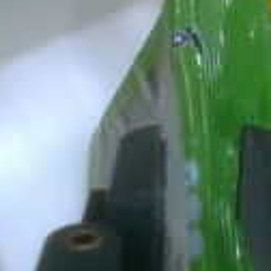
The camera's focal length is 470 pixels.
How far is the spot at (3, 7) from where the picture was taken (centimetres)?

26.3 centimetres or so.

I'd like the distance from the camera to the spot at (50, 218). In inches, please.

Close to 10.0 inches.

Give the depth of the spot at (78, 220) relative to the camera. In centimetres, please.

25.5 centimetres from the camera.

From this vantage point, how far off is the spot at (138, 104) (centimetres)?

Roughly 16.7 centimetres from the viewpoint.

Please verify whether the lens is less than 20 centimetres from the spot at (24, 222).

No.

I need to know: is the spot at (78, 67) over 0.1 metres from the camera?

Yes.

